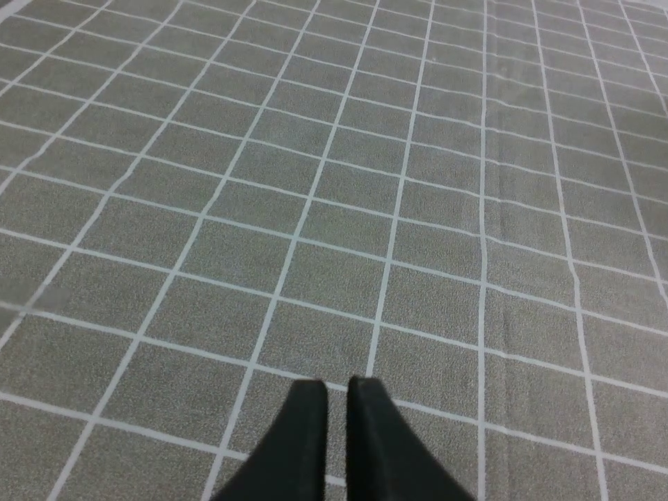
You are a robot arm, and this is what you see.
I need the actual distance from the surface at (17, 210) to the surface at (600, 238), not the on-screen one. Report lengths in m. No need to be exact. Format: JSON
Answer: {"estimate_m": 0.30}
Need the camera-distance difference: the surface at (561, 195) minus the surface at (586, 450). Report lengths in m. No need to be exact. Format: JSON
Answer: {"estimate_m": 0.13}
What is the depth value of the surface at (30, 175)? Report lengths in m. No need to be exact. Format: JSON
Answer: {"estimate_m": 0.31}
Check: the surface at (1, 203) nearer than 0.2m to camera? Format: JSON
Answer: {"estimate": false}
I'm trying to tell which is farther from the camera, the surface at (17, 210) or the surface at (600, 238). Format: JSON
Answer: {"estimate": "surface at (600, 238)"}
